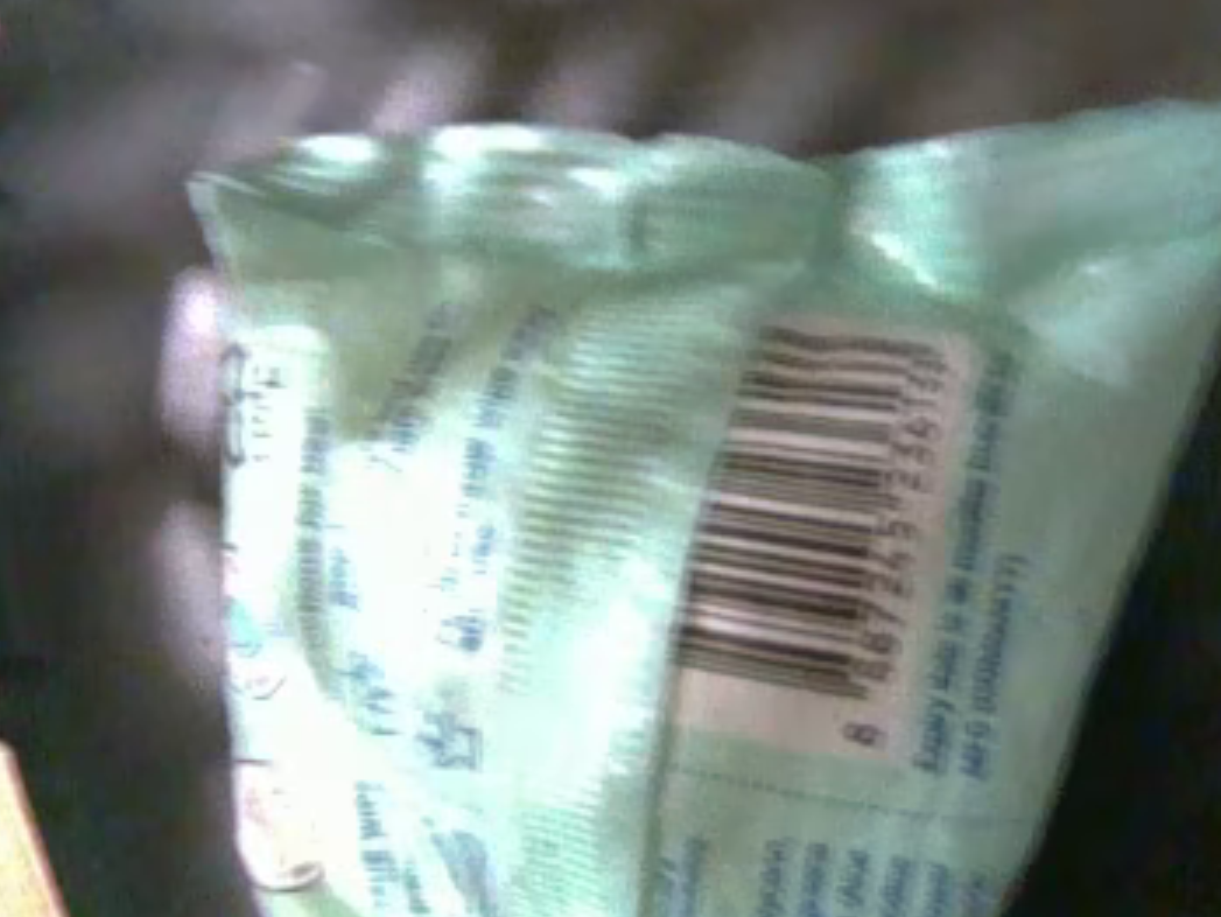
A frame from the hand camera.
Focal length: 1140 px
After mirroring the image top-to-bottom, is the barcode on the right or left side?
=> right
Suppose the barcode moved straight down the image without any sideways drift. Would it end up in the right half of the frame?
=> yes
